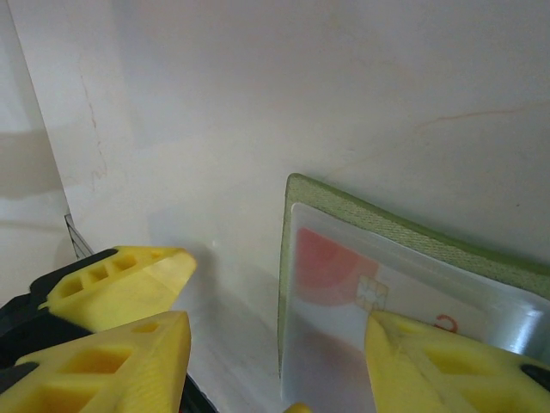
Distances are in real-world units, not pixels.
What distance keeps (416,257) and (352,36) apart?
0.058m

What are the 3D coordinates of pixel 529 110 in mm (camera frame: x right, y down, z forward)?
(49, -18, 64)

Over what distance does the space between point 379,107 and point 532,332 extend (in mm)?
60

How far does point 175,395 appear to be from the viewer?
84 millimetres

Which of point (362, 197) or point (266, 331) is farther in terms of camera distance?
point (266, 331)

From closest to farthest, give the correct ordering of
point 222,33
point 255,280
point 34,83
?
1. point 222,33
2. point 255,280
3. point 34,83

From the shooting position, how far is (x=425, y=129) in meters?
0.079

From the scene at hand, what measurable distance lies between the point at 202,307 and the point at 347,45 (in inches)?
7.10

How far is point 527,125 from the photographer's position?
6.5 centimetres

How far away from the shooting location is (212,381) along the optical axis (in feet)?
0.817

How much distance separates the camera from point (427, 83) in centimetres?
7.6

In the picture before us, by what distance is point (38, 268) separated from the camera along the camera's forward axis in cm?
51.1

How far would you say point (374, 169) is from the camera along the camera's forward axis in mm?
93

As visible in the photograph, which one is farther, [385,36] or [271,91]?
[271,91]

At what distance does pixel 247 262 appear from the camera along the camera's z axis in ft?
0.518

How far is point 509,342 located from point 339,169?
0.058 m

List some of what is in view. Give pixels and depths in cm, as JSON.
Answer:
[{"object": "red-blobbed pale card", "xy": [326, 258], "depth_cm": 10.4}]

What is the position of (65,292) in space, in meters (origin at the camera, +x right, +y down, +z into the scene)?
(-0.093, 0.039, 0.150)
